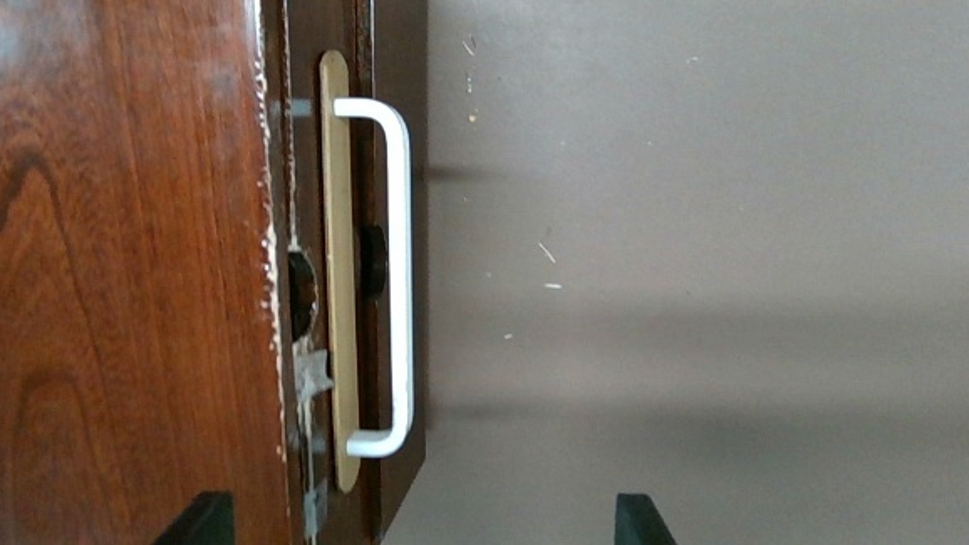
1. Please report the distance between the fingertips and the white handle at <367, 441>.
about 14.9 cm
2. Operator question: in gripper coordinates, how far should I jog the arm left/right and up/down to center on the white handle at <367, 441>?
left: 3.7 cm, down: 3.4 cm
